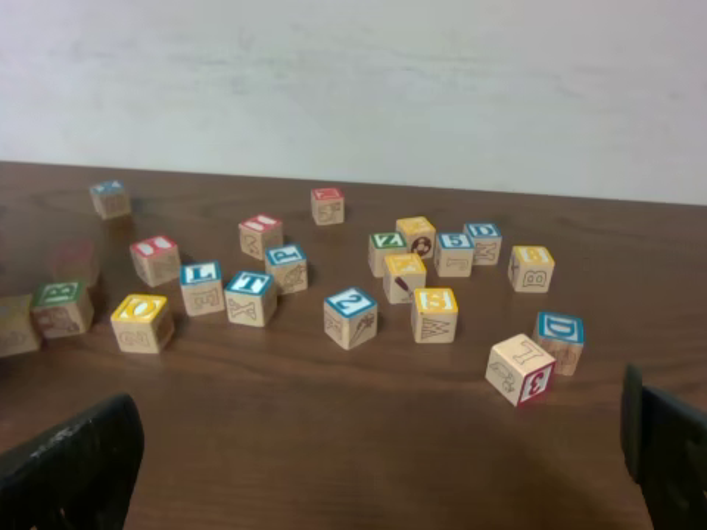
Query: Is the wooden cube near (519, 374) inside 100 millimetres of the manipulator's finger tips?
Result: No
Query: Advance the TCP 290 millimetres along its approach direction: would it remain short of the yellow-faced cube near (142, 318)?
Result: No
Query: how far left-right is the yellow-faced cube near (142, 318) relative to the hand
A rough figure will do. Answer in a sentence.
Result: My estimate is 164 millimetres left.
